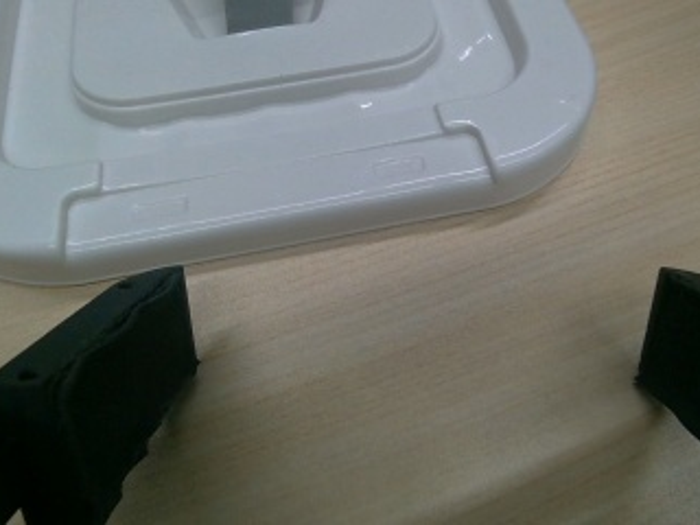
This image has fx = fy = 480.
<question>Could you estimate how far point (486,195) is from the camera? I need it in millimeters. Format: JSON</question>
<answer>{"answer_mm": 108}</answer>
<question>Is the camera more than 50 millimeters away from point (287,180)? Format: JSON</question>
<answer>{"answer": true}</answer>
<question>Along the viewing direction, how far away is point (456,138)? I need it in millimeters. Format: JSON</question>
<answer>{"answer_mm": 109}</answer>
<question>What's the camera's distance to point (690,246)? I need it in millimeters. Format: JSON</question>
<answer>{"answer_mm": 107}</answer>
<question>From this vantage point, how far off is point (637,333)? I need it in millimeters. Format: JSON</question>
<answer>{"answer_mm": 98}</answer>
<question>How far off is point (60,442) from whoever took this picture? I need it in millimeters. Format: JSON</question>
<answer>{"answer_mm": 59}</answer>
